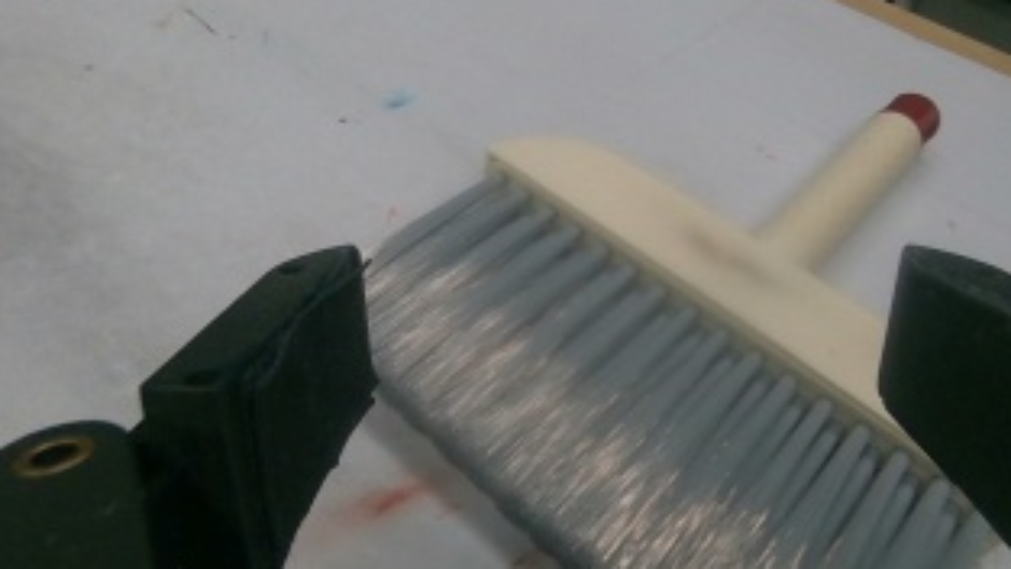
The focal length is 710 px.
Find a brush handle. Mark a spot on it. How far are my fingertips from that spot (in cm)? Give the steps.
Where the fingertips would meet: pixel (626, 305), depth: about 11.2 cm
Brush handle: pixel (834, 198), depth: about 22.9 cm
Ahead = object depth - fingertip depth = 22.9 - 11.2 = 11.7 cm
Right of the fingertips: about 7.8 cm
Down from the fingertips: about -2.8 cm
Distance = sqrt(ahead^2 + right^2 + down^2) = sqrt(11.7^2 + 7.8^2 + (-2.8)^2) = 14.3 cm
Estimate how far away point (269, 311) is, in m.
0.077
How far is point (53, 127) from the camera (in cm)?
20.8
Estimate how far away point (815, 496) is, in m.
0.150
